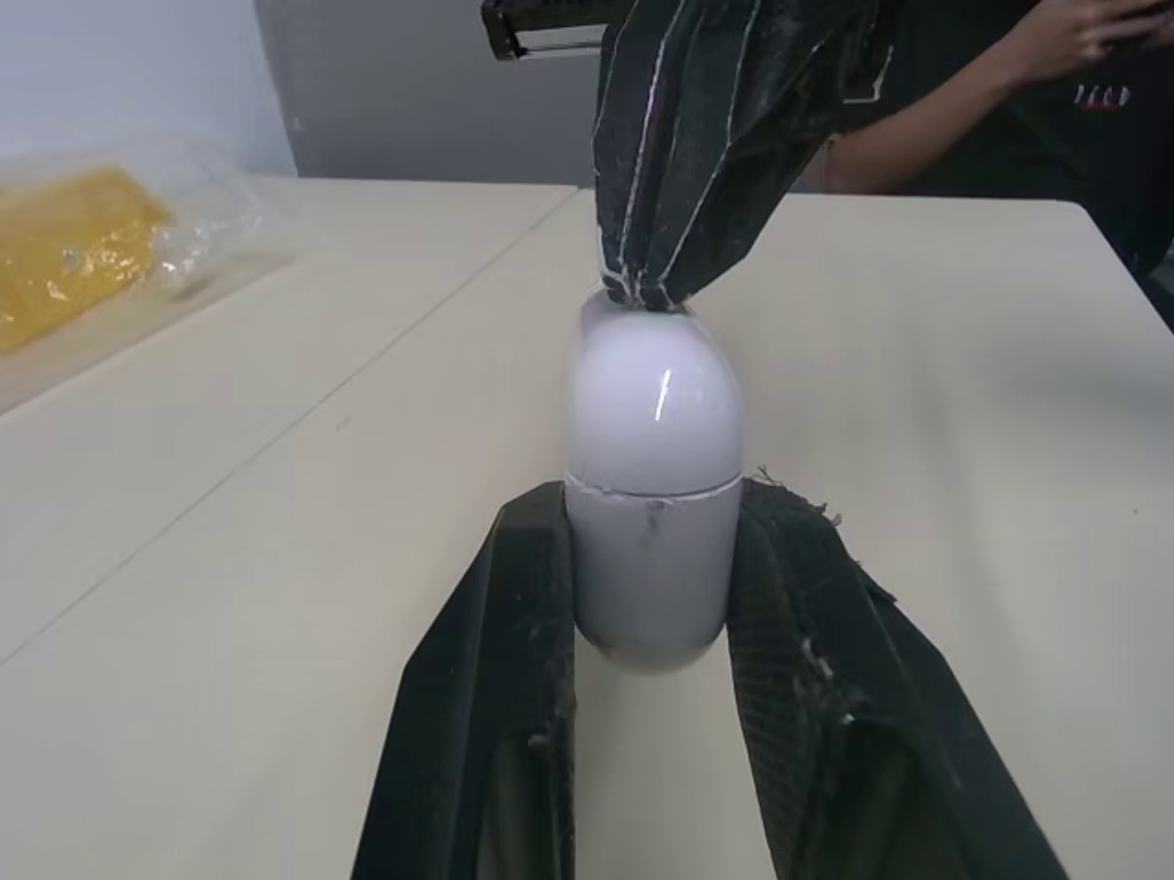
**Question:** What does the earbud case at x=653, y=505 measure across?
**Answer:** 2.0 centimeters.

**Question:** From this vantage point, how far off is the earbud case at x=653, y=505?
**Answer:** 7.3 centimeters.

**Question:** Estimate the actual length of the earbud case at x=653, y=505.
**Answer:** 4.2 centimeters.

